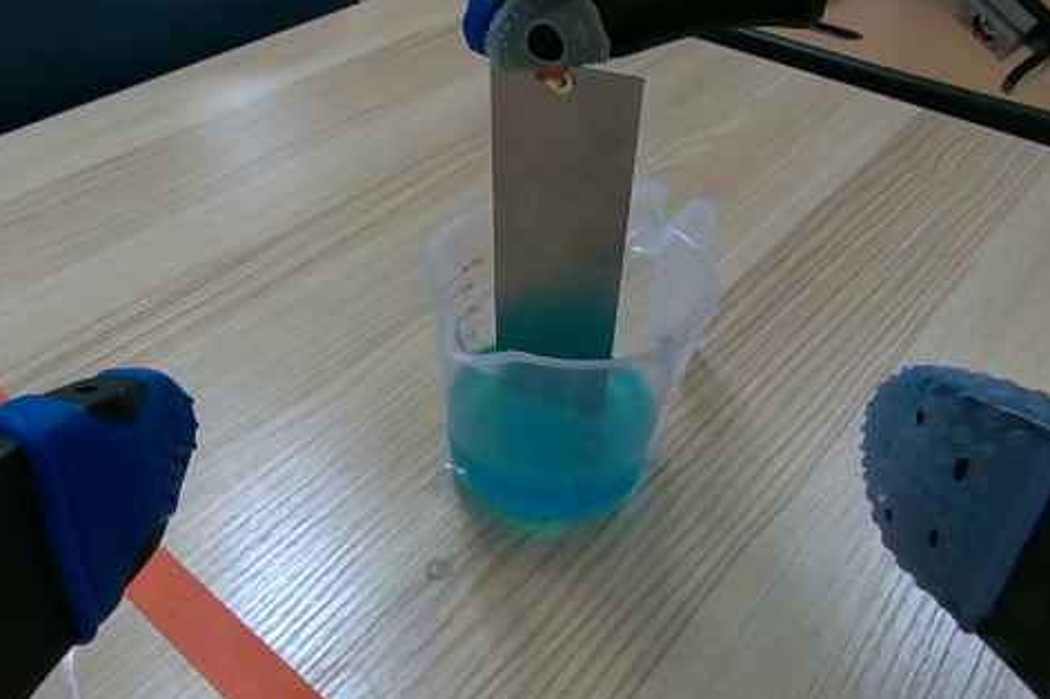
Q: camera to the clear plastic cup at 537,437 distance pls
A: Around 27.7 cm.
